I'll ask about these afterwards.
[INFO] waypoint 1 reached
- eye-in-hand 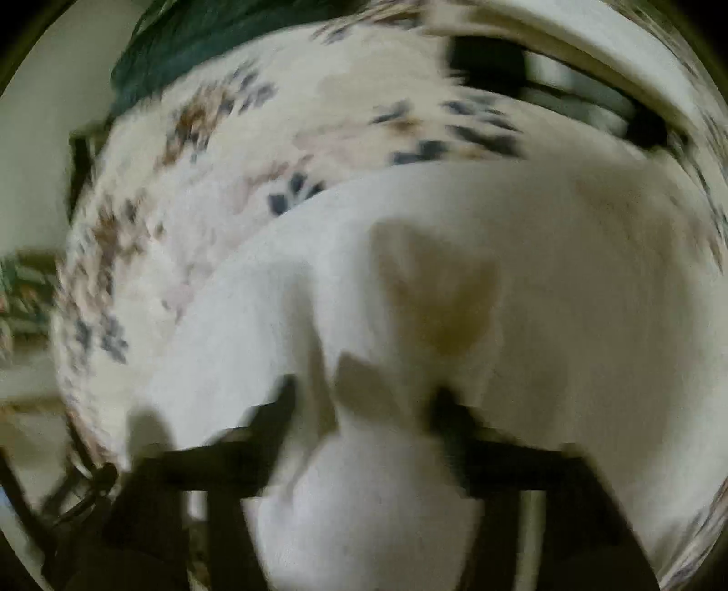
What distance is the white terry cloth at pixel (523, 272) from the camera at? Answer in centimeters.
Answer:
10.3 centimeters.
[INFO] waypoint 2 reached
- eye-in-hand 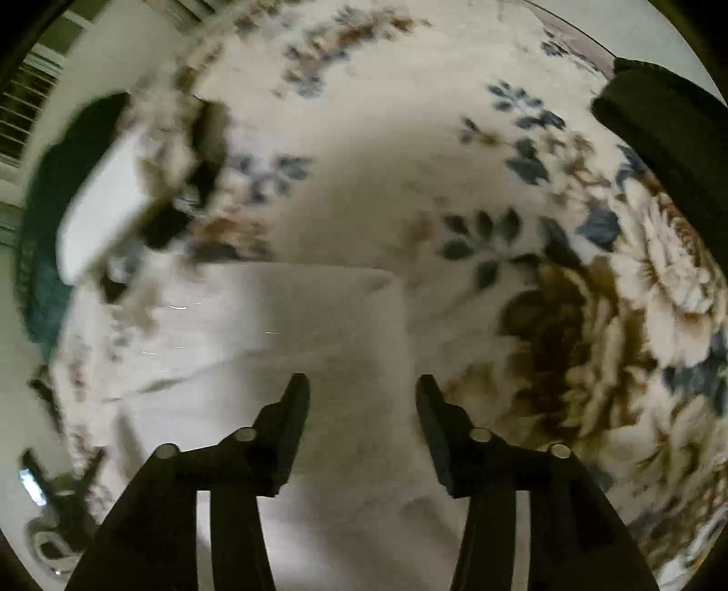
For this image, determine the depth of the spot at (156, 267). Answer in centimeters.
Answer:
28.4 centimeters.
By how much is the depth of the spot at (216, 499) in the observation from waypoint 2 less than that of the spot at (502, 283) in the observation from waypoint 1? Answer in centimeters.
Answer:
5.4 centimeters.
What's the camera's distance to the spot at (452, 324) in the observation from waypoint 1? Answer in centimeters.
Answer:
10.3 centimeters.
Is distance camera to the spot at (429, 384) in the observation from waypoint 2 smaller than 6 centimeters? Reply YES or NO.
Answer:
NO.
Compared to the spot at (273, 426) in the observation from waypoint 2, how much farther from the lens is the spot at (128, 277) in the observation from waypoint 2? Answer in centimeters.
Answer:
20.2 centimeters.
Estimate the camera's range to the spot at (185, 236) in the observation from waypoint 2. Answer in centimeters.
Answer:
27.7 centimeters.
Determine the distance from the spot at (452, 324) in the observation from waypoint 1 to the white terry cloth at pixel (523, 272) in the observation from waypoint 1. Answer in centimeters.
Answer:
3.9 centimeters.
